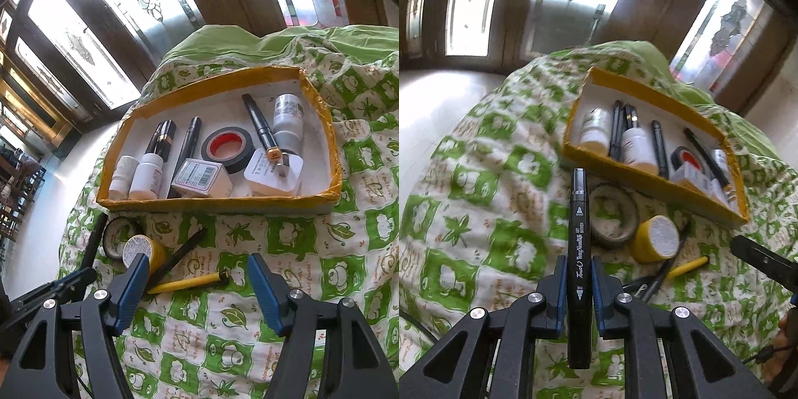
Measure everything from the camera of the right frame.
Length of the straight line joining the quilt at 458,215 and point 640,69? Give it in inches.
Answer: The distance is about 15.0 inches.
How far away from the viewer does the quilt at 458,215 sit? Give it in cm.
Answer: About 11.1 centimetres from the camera.
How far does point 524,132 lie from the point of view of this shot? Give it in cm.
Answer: Roughly 16.9 centimetres.
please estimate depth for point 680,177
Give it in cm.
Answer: I'd say 21.3 centimetres.
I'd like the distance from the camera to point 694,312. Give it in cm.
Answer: Depth: 15.9 centimetres.
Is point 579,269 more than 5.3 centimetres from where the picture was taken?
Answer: yes
